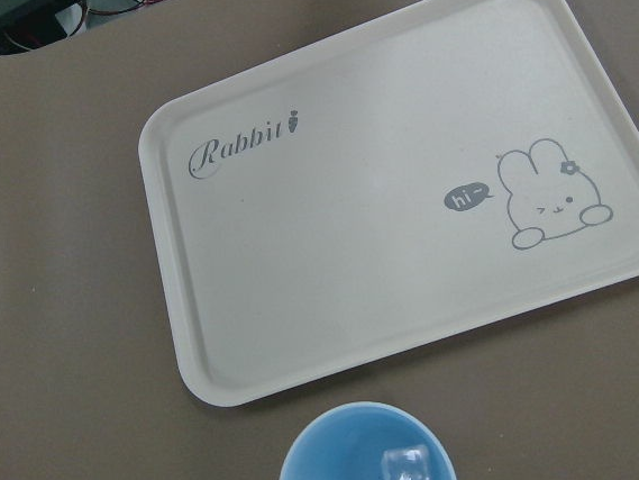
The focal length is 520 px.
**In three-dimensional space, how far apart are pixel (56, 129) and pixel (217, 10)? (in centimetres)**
Looks like 16.0 centimetres.

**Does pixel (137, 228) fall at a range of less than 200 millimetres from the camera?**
No.

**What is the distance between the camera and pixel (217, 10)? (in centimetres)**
About 42.0 centimetres.

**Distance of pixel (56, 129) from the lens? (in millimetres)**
The camera is 424 millimetres from pixel (56, 129).

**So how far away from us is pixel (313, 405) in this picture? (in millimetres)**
It's about 316 millimetres away.

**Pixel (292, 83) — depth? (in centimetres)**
I'd estimate 38.2 centimetres.

